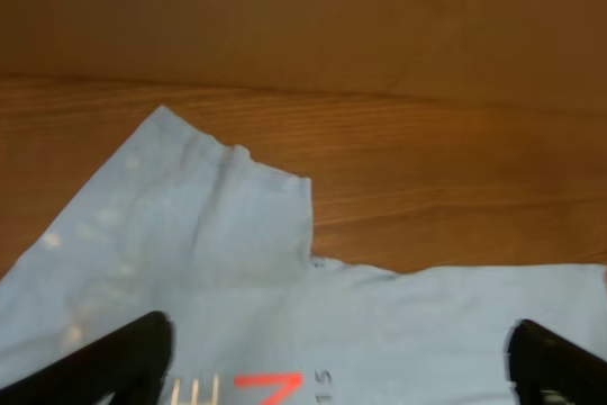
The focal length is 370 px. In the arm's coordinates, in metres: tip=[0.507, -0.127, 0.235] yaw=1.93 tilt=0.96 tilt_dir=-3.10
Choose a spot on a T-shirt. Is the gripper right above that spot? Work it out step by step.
T-shirt: pixel (178, 237)
Going straight down, the gripper lands at: (219, 358)
Offset right in the image ≈ -0.047 m
Offset up in the image ≈ 0.093 m
Image right, in the arm's axes = (cos(yaw), sin(yaw)) = (cos(1.93), sin(1.93)) = (-0.352, 0.936)
Image up, in the arm's axes = (-sin(yaw), cos(yaw)) = (-0.936, -0.352)
Move = offset right × image right + offset up × image up = -0.047 × (-0.352, 0.936) + 0.093 × (-0.936, -0.352) = (-0.071, -0.077) m
Goal = tip + move = (0.507, -0.127) + (-0.071, -0.077) = (0.436, -0.204) m
Length of the move = √((-0.071)² + (-0.077)²) = 0.105 m
Lined up (within 0.02 m)? 0.105 ≥ 0.02, so no
